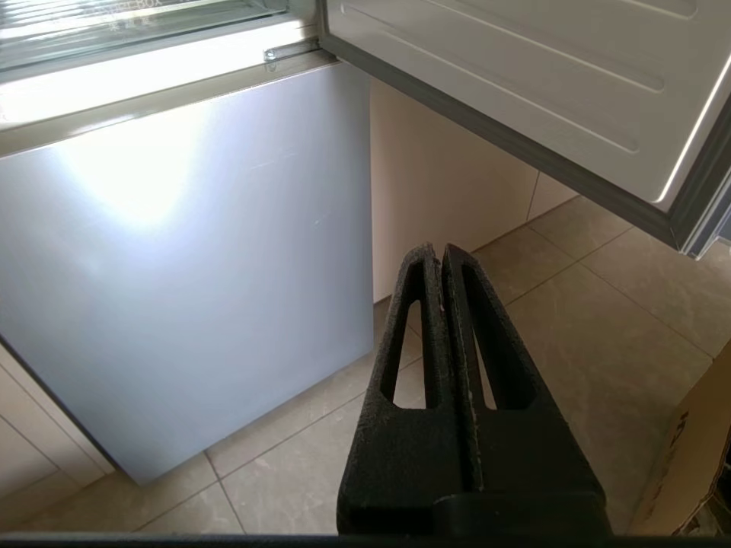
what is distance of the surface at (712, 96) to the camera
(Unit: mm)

343 millimetres

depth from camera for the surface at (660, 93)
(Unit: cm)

37.6 centimetres

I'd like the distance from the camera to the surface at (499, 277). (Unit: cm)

144.8 centimetres

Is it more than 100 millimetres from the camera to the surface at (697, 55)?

Yes

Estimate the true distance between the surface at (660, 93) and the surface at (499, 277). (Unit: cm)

109.6 centimetres

